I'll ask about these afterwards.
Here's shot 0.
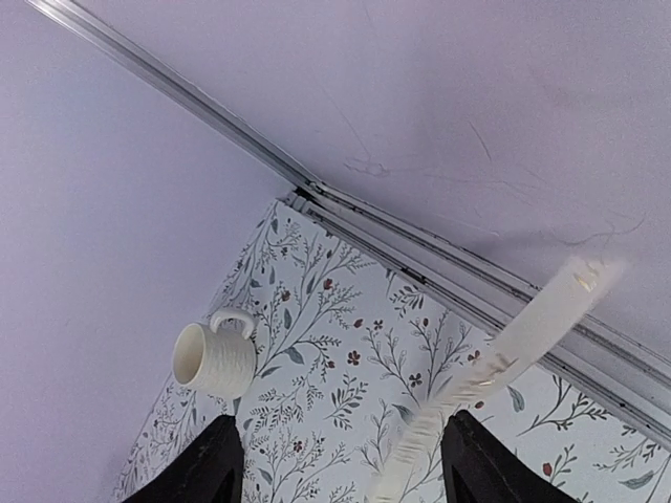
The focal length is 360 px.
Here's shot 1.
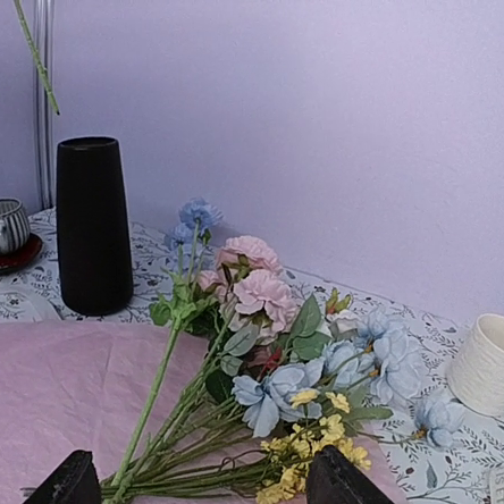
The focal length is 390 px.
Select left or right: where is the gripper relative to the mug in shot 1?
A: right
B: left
B
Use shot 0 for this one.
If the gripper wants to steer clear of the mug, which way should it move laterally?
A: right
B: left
A
